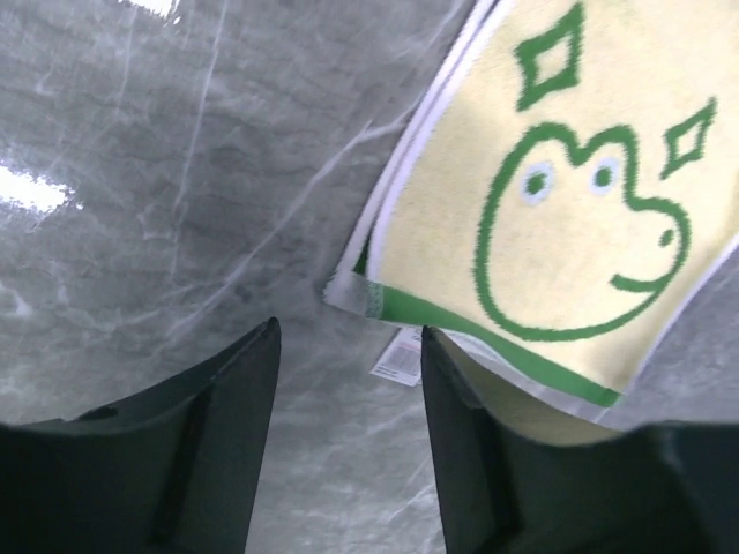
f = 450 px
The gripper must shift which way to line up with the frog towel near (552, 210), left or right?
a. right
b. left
a.
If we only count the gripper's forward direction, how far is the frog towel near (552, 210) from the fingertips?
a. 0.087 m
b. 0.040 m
a.
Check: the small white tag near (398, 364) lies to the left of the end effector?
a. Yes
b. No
b.
